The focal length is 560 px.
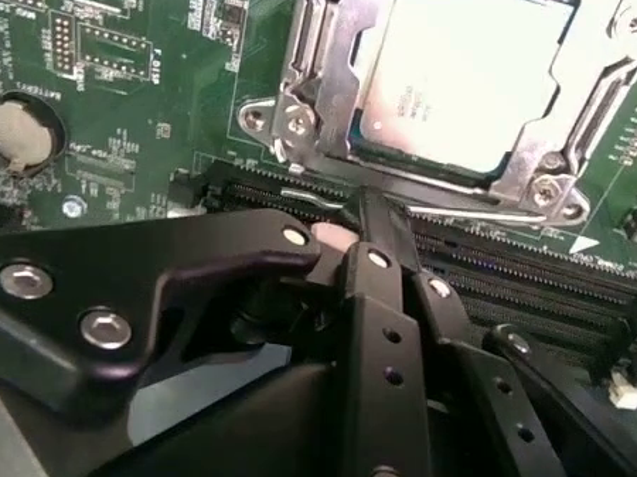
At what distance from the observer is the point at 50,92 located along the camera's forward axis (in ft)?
0.539

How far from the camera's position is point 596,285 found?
0.171 metres

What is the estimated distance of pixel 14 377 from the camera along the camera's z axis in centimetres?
6.7

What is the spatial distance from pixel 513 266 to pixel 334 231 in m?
0.074

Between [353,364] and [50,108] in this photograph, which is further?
[50,108]

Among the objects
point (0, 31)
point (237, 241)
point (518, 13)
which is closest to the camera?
point (237, 241)

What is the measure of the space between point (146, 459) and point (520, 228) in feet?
0.441

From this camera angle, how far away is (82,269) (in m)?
0.078

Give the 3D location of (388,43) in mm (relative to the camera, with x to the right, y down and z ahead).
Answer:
(17, -47, 136)

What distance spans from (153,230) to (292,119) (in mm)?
71

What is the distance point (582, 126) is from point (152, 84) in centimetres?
11.7

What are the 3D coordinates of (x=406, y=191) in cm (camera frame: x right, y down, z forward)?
(2.6, -1.4, 16.4)

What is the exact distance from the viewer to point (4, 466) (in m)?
0.066

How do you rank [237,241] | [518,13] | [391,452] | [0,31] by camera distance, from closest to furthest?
[391,452]
[237,241]
[518,13]
[0,31]

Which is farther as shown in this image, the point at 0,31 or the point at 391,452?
the point at 0,31

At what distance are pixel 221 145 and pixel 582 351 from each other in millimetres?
136

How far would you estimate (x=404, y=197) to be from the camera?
0.165 meters

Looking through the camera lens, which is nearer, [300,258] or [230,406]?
[230,406]

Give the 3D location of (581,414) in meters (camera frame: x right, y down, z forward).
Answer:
(0.048, 0.032, 0.100)

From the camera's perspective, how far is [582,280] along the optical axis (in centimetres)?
17.1

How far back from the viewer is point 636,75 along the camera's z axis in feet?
0.442

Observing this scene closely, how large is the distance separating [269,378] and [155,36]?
107 millimetres

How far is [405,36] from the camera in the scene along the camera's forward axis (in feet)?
0.440
